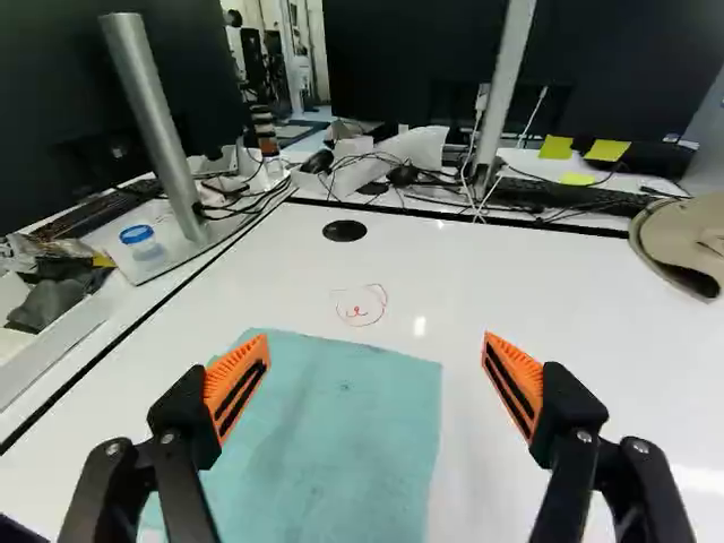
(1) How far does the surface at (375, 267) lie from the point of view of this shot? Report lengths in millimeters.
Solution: It's roughly 442 mm from the lens.
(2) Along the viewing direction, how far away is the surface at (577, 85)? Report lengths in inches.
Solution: 20.2 in or so.
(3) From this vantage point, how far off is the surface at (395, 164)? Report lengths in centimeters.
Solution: Approximately 72.5 cm.
